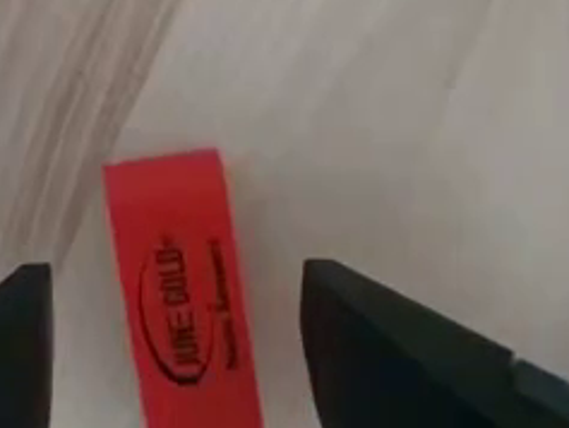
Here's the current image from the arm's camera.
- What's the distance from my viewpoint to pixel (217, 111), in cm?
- Approximately 13.5 cm.
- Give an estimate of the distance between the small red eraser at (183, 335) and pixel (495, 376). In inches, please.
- My estimate is 2.4 in.
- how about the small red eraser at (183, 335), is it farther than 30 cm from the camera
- No
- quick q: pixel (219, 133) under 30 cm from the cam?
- Yes
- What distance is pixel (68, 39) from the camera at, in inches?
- Close to 5.1 in.
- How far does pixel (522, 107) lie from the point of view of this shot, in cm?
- Pixel (522, 107) sits about 14.3 cm away.
